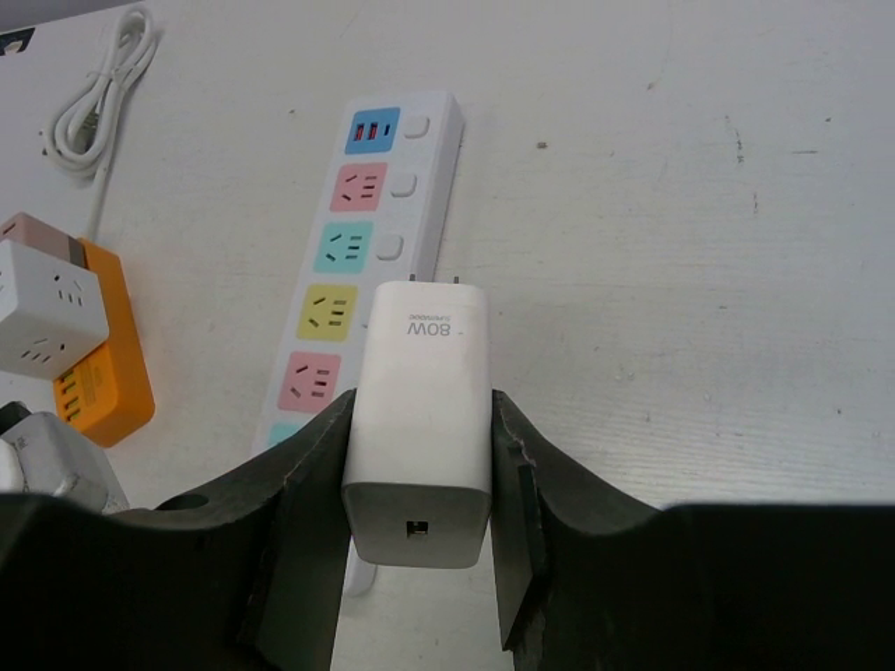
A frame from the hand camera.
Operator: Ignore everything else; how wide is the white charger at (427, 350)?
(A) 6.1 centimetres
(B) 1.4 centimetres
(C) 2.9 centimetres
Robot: C
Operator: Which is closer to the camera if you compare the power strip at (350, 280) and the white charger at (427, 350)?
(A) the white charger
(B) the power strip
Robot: A
